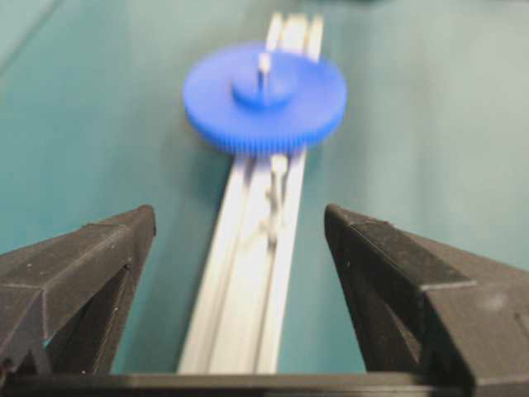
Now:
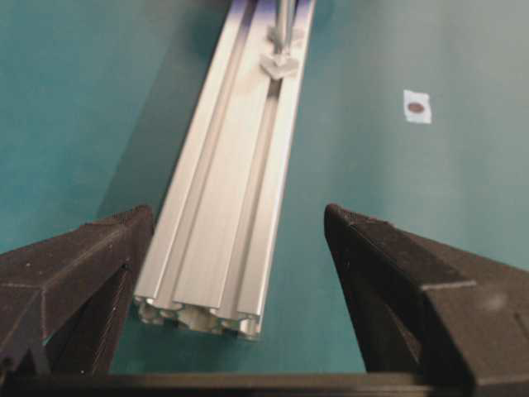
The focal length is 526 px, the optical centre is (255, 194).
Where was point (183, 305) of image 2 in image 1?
out of view
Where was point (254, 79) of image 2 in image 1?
[255, 239]
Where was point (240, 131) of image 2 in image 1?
[243, 291]
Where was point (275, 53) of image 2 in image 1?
[272, 215]
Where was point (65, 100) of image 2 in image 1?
hidden
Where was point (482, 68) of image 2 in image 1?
[454, 210]
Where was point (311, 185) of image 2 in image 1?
[305, 334]
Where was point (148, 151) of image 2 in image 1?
[165, 303]
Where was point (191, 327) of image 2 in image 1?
out of view
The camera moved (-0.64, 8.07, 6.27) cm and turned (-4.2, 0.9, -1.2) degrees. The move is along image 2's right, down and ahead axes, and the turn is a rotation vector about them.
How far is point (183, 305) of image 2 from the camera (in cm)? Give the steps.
Match in image 1: out of view, so can't triangulate
Depth ≈ 26.2 cm
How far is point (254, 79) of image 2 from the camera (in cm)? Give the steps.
Match in image 1: (255, 239)
Lens distortion: small
With the camera's turn undone = (255, 239) rotated by (4.2, -0.9, 1.2) degrees = (246, 200)
Shift in y = 200 − 79 = 121 px
Pixels from centre = 200 − 194 = 6 px
Depth = (focal length × move down − pixels from centre × move ahead) ÷ shift = (526 × 8.07 − 6 × 6.27) ÷ 121 = (4244.82 − 37.62) ÷ 121 = 4207.2 ÷ 121 = 34.8 cm
